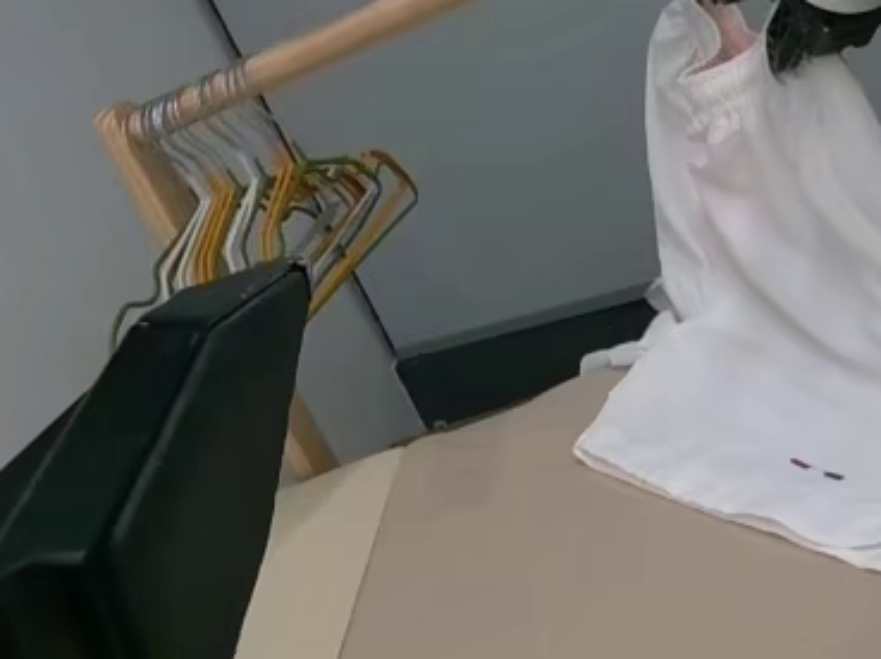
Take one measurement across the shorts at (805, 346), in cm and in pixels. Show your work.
Real span ≈ 26.5 cm
Edges: (767, 530), (859, 86)
Span in the image = √((859 − 767)² + (530 − 86)²) = 453 px
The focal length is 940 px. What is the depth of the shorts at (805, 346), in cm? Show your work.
Distance = focal length × real span / span in the image = 940 × 26.5 / 453 = 55.0 cm
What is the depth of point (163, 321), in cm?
7.9
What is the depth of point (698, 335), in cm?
65.2
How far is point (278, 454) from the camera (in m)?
0.090
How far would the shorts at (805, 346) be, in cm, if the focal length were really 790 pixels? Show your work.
Distance = focal length × real span / span in the image = 790 × 26.5 / 453 = 46.2 cm
